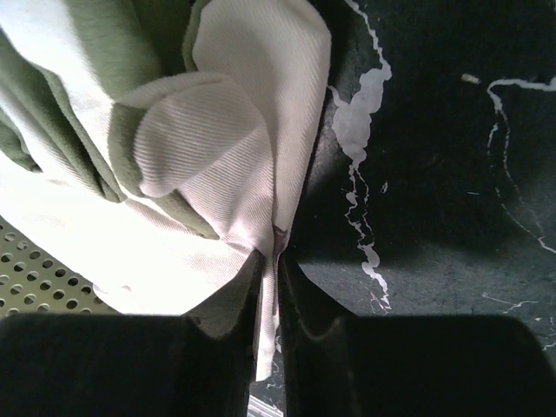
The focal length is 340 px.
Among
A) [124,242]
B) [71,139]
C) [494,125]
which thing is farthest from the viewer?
[124,242]

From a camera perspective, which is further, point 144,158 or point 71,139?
point 71,139

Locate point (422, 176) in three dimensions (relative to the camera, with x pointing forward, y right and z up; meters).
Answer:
(0.090, 0.038, 0.009)

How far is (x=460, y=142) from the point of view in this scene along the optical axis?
0.08 metres

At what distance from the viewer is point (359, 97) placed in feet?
0.28

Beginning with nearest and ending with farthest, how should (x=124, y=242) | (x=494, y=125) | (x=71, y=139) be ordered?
1. (x=494, y=125)
2. (x=71, y=139)
3. (x=124, y=242)

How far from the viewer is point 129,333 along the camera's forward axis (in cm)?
3.2

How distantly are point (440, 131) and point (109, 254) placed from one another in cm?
17.0

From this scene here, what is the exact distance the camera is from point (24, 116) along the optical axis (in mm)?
103

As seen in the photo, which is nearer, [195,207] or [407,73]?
[407,73]

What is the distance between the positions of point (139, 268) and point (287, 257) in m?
0.10

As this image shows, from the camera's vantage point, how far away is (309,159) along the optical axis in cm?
10.3

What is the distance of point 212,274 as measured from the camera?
14.7cm

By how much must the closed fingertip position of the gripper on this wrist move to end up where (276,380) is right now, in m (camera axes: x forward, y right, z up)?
(0.143, 0.001, -0.126)

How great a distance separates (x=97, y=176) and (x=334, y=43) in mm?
89

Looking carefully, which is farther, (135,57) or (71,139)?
(71,139)

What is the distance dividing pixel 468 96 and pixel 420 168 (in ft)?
0.07

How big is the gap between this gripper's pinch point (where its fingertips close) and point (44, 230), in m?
0.12

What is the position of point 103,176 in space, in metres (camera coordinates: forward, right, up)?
(0.115, -0.059, 0.012)

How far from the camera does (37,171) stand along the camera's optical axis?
0.13 m

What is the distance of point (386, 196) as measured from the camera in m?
0.10

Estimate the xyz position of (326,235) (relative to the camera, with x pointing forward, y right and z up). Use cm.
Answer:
(12.7, 1.8, -0.9)

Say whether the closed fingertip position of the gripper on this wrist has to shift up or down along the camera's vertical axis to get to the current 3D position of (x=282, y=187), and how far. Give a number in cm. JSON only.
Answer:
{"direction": "up", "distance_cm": 2.7}

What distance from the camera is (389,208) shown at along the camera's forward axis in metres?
0.10

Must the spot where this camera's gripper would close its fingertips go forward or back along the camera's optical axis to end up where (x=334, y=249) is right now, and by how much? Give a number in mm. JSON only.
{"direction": "back", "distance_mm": 19}

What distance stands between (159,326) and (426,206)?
0.08 meters
